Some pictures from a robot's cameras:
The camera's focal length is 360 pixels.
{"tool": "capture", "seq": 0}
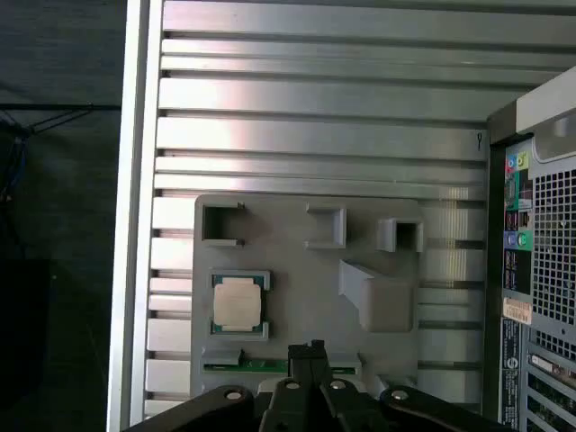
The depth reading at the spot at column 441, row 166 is 35.2 centimeters.
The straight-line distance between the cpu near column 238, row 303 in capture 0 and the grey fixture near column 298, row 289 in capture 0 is 5.9 centimeters.
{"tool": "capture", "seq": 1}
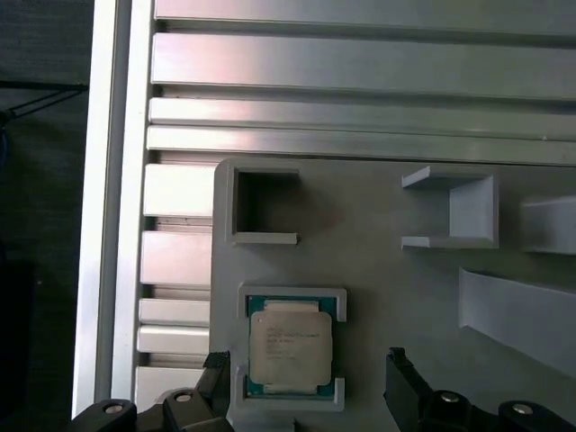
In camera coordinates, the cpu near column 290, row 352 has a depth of 18.5 centimeters.
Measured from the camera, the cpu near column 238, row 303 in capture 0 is 32.7 centimeters away.
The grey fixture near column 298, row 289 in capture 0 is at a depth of 34.3 centimeters.
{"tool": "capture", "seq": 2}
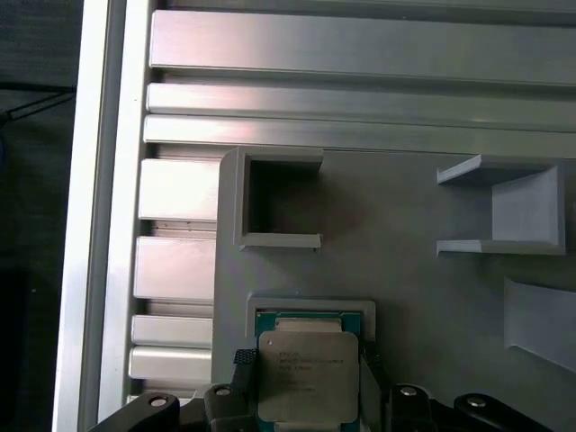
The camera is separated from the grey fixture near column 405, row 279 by 17.3 centimeters.
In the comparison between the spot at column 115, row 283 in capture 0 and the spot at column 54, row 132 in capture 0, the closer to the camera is the spot at column 115, row 283 in capture 0.
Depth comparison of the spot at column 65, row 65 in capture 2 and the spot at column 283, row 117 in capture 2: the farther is the spot at column 65, row 65 in capture 2.
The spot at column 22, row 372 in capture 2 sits 102.1 centimeters from the camera.
